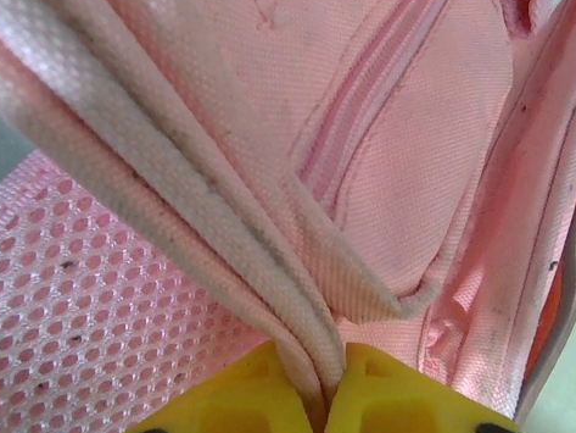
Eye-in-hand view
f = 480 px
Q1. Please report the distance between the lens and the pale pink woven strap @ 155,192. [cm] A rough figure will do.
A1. 6 cm

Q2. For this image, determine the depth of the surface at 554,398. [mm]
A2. 529 mm

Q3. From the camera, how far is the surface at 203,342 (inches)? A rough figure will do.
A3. 4 in

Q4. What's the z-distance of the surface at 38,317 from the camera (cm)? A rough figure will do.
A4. 9 cm

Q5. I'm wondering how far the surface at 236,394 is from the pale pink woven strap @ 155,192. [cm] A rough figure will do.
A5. 3 cm

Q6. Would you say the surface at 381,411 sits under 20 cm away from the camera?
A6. Yep

